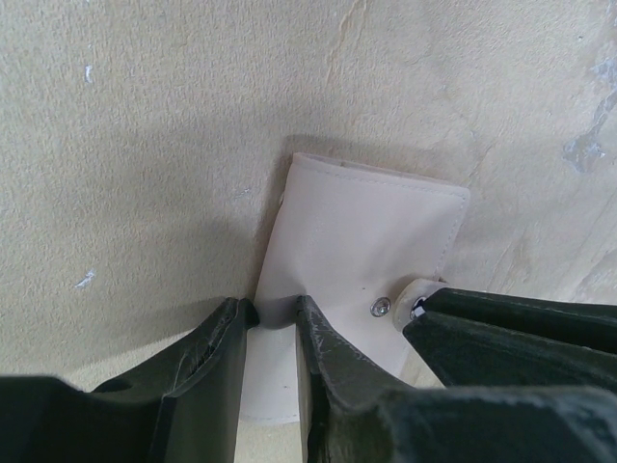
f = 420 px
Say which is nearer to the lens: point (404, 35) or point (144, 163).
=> point (144, 163)
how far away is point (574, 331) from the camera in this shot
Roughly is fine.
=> 5 inches
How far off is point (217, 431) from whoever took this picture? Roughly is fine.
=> 3 inches
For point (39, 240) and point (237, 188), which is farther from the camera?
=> point (237, 188)
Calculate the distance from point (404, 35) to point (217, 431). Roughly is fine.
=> 5 inches
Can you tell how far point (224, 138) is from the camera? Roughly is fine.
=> 5 inches
